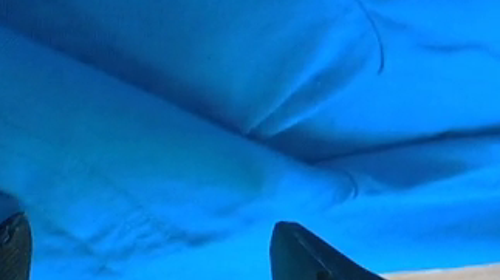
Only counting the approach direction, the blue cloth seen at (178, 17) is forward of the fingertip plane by 0.9 inches.
